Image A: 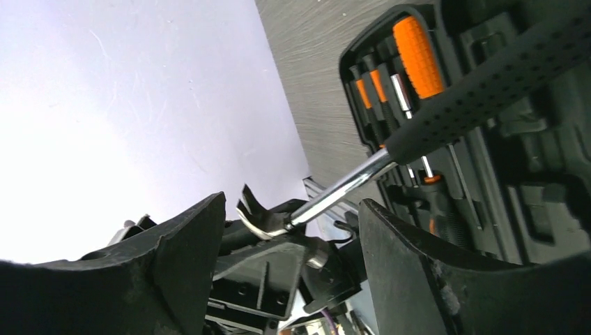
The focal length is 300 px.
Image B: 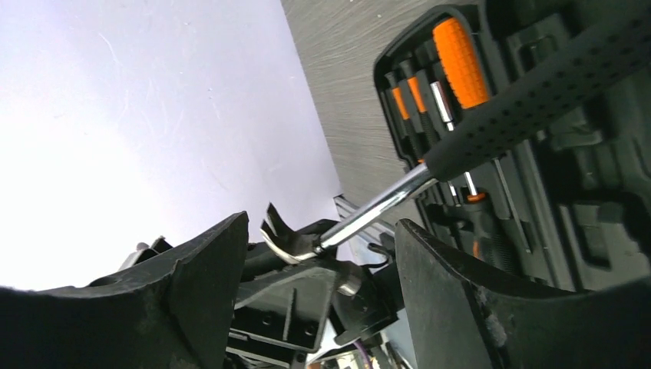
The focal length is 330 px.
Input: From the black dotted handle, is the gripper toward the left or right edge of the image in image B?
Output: Left
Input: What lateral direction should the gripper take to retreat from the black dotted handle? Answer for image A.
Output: Left
